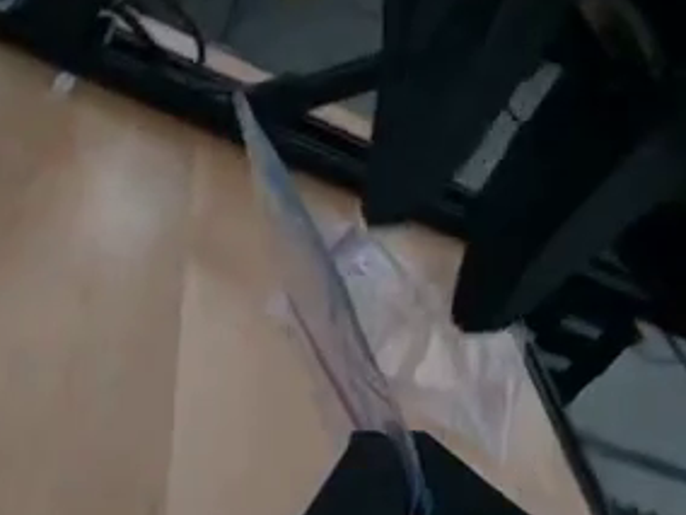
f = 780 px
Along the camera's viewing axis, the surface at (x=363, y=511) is 77 millimetres out.
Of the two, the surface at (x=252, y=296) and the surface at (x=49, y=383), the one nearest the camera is the surface at (x=49, y=383).
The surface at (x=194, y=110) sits 580 millimetres from the camera.
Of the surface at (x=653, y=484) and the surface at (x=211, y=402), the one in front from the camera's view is the surface at (x=211, y=402).
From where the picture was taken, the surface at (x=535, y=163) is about 175 millimetres away.
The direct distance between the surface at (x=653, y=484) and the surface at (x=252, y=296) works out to 1922 millimetres.
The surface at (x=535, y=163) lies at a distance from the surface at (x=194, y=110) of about 440 millimetres.
